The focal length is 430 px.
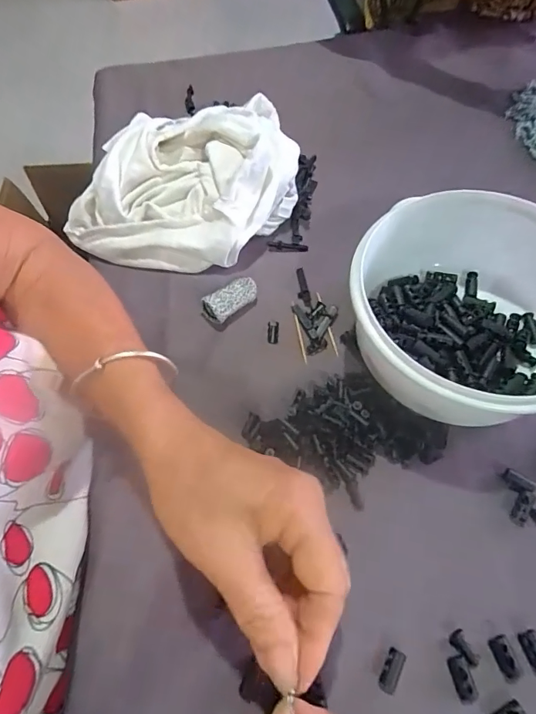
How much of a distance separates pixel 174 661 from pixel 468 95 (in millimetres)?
578

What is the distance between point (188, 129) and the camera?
0.389m

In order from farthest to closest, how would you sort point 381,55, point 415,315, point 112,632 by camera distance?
point 381,55, point 415,315, point 112,632

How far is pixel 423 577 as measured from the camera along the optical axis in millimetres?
271

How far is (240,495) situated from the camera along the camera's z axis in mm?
194

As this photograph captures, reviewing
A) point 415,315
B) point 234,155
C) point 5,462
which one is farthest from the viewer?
point 234,155

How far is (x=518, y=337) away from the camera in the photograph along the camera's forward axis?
317mm

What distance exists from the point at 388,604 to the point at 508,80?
554 millimetres

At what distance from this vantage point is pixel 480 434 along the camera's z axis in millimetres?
300

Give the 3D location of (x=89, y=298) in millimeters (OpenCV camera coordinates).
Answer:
(-114, -38, 276)

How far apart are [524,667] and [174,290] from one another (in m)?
0.343

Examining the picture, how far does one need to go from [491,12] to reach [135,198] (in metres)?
0.493

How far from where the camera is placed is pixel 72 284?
0.276 m

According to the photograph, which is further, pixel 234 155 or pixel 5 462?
pixel 234 155

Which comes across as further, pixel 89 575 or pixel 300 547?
pixel 89 575

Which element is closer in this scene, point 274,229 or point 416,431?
point 416,431

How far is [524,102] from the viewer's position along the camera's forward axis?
442 mm

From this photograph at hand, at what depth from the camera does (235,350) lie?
0.342m

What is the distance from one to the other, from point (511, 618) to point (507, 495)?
0.068 m

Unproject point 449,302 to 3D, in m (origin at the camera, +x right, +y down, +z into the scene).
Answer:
(0.139, -0.043, 0.330)

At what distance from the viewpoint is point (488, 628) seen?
255 mm

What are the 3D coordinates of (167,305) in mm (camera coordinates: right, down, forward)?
(-85, -44, 368)

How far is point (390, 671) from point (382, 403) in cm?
15.3
